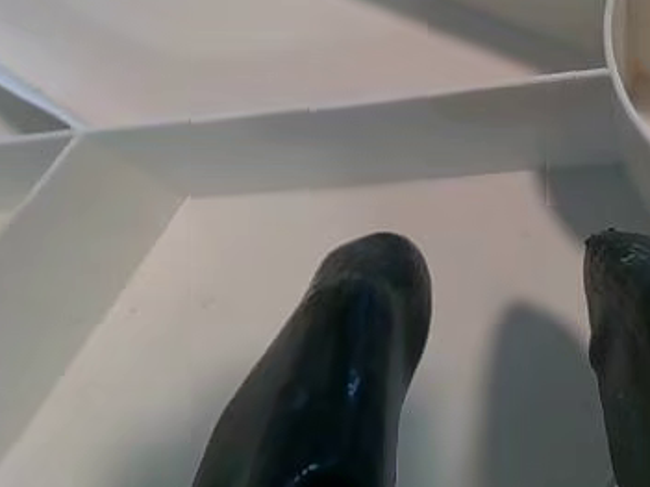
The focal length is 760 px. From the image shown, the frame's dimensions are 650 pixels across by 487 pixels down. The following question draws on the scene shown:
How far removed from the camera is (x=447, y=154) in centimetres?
13.8

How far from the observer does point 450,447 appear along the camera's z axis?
0.391 feet

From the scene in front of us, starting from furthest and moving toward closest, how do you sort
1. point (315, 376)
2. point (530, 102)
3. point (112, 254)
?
point (112, 254)
point (530, 102)
point (315, 376)

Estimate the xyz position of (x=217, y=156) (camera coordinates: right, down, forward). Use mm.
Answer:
(-21, -17, 152)

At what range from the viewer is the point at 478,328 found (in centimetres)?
12.7

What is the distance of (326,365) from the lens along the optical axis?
0.070 m

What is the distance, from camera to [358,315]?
7.5 centimetres

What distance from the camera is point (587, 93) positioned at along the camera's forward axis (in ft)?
0.373

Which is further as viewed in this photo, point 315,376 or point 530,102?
point 530,102

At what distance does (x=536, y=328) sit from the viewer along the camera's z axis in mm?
123

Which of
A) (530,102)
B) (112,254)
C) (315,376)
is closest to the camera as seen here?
(315,376)

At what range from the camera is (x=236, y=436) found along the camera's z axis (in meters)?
0.071

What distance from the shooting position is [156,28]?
19.7cm

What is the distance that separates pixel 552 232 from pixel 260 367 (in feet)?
0.230

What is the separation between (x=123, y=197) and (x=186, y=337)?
0.031 metres

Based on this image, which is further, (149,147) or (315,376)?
(149,147)

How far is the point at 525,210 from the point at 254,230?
0.056 meters

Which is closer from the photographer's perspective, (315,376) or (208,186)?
(315,376)

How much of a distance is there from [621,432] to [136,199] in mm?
111

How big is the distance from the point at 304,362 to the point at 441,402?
0.058 meters

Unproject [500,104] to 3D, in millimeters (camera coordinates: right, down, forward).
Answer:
(29, -23, 122)

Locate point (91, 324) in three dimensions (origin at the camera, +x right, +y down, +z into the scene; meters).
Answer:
(-0.047, 0.016, 0.163)

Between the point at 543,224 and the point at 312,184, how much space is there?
0.161 ft
